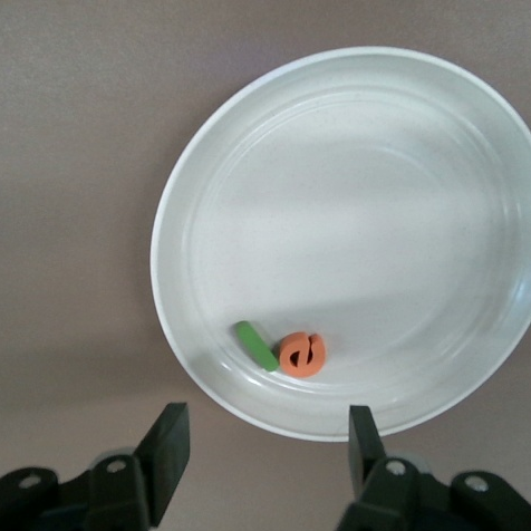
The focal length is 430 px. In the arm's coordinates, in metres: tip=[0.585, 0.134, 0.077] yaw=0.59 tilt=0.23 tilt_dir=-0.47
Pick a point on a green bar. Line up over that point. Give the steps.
Green bar: at (253, 343)
Where the gripper would land: (262, 341)
Error right in the picture: about -0.005 m
Error up in the picture: about 0.000 m
Picture right, in the arm's axes = (cos(yaw), sin(yaw)) = (cos(0.59), sin(0.59)) = (0.831, 0.556)
Picture up, in the arm's axes = (-sin(yaw), cos(yaw)) = (-0.556, 0.831)
Move = error right * picture right + error up * picture up = -0.005 * (0.831, 0.556) + 0.000 * (-0.556, 0.831) = (-0.004, -0.003) m
Target = tip + move = (0.585, 0.134) + (-0.004, -0.003) = (0.581, 0.131) m
Distance to move = sqrt((-0.004)^2 + (-0.003)^2) = 0.005 m
Lined up before the move (within 0.02 m)? 0.005 < 0.02, so yes
